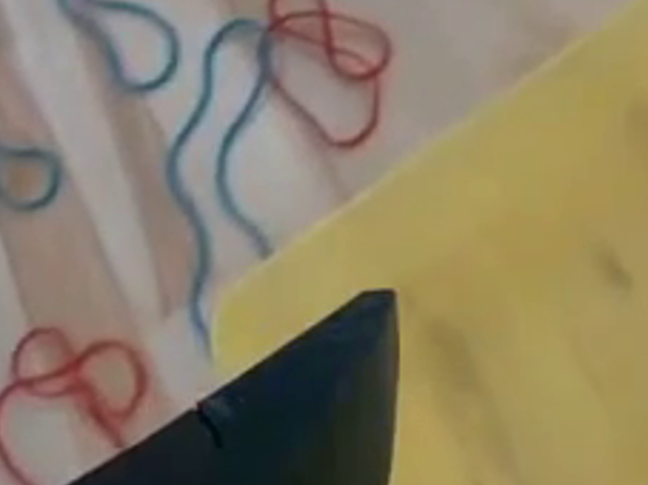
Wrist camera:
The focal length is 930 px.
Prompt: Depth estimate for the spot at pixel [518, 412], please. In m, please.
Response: 0.329

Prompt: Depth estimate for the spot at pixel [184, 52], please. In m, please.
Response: 0.434

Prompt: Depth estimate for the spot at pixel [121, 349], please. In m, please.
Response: 0.404

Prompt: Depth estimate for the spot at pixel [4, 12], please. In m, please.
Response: 0.484

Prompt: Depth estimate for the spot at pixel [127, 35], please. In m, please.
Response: 0.450

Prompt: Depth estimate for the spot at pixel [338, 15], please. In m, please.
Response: 0.407

